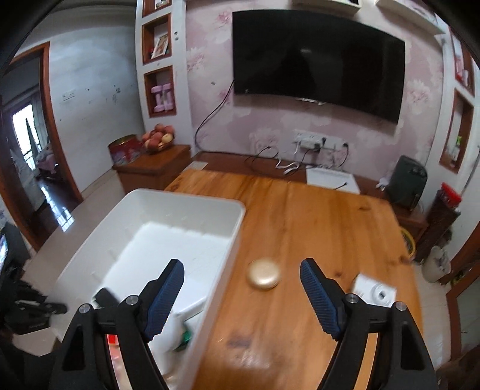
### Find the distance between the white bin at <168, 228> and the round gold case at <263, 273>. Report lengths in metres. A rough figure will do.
0.22

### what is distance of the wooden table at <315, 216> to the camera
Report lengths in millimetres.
406

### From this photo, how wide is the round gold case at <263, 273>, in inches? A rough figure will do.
2

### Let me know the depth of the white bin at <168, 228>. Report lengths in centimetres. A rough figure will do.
38

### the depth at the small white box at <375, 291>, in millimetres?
227

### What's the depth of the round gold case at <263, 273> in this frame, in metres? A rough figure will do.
0.28

